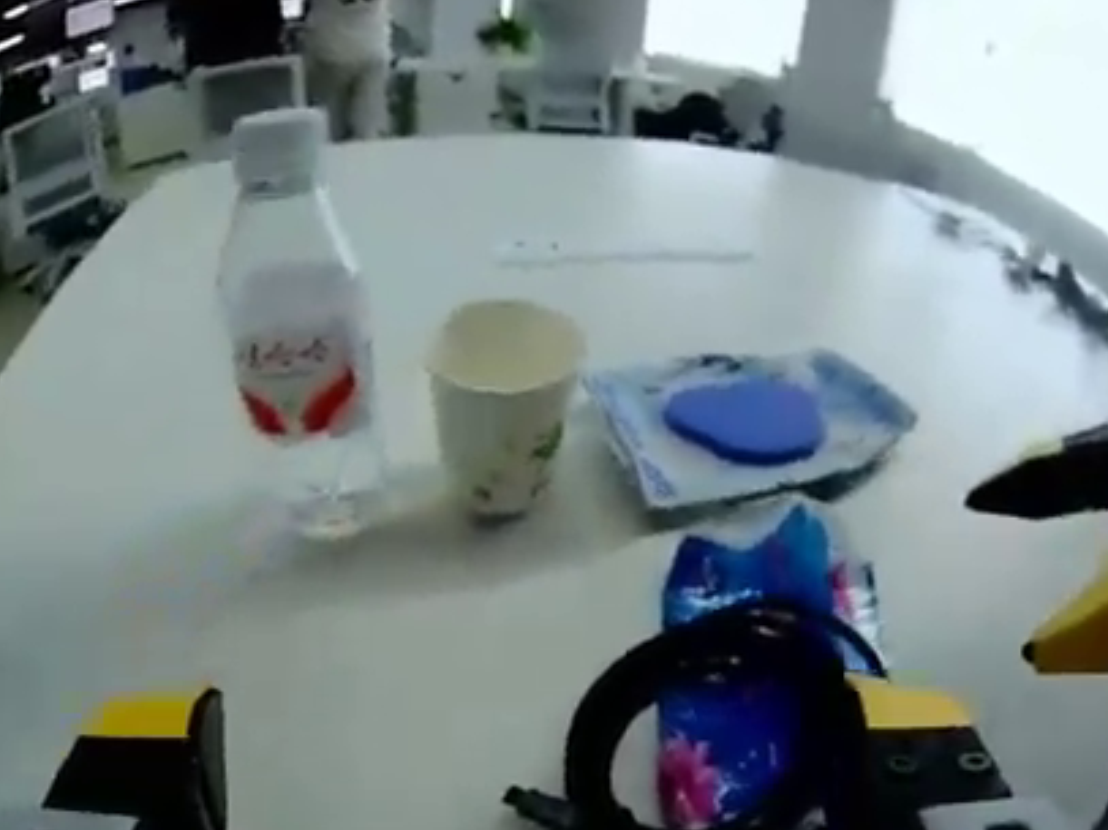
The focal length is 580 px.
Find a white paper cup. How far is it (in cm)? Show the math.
Position in the image: (502, 363)
Opposite edges: (465, 504), (521, 299)
Size in the image = √((521 - 465)² + (504 - 299)²) = 213 px
True size ≈ 9.6 cm
Depth = focal length × true size / size in the image = 580 × 9.6 / 213 = 26.1 cm
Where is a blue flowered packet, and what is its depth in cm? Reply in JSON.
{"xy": [728, 736], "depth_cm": 18.0}
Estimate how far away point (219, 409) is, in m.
0.317
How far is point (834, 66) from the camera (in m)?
2.104
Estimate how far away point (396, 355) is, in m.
0.367
